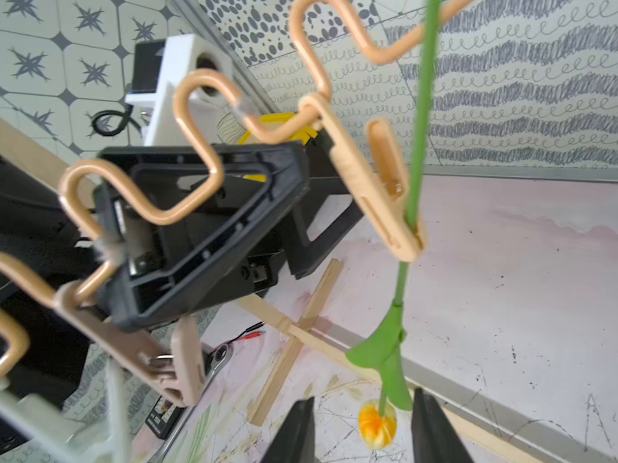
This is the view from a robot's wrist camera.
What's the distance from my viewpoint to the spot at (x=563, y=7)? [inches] 12.3
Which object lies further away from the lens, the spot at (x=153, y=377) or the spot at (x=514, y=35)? spot at (x=514, y=35)
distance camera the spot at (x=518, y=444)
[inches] 12.4
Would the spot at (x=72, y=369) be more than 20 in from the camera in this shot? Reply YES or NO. NO
